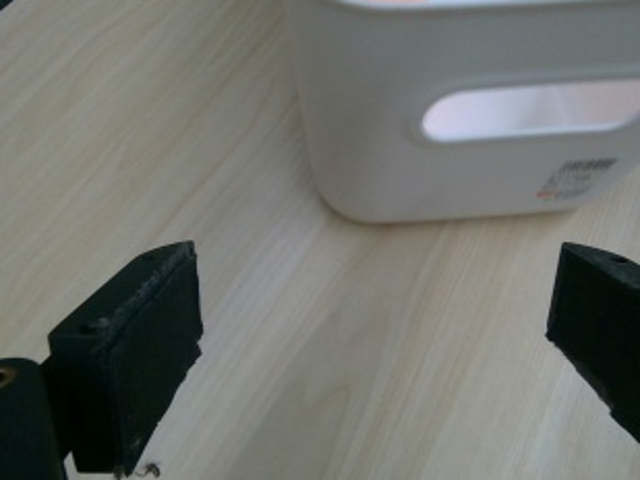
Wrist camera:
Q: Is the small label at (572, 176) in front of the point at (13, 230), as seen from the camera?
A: Yes.
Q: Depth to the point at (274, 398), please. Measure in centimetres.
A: I'd estimate 22.1 centimetres.
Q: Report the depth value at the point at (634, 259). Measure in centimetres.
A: About 24.1 centimetres.
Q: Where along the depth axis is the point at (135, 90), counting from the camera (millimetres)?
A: 308 millimetres.
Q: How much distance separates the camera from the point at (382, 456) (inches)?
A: Approximately 8.2 inches.
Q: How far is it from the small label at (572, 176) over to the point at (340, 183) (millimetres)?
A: Roughly 109 millimetres in a straight line.
